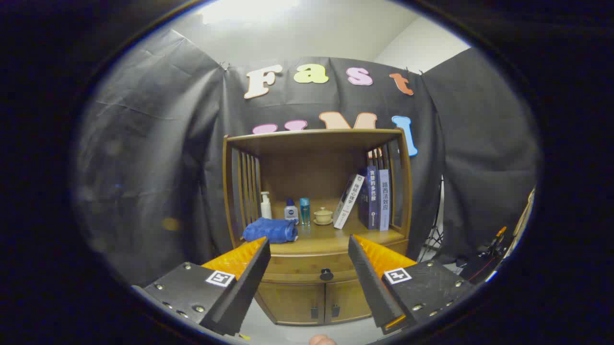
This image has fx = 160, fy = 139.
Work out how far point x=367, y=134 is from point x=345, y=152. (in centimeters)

Roughly 29.0 centimeters

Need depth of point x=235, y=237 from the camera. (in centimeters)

Roughly 42.4 centimeters

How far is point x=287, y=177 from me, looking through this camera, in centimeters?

Roughly 80.0 centimeters

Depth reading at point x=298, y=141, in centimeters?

Roughly 53.8 centimeters

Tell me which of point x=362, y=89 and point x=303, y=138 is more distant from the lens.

Point x=362, y=89

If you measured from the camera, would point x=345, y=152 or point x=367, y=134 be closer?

Point x=367, y=134

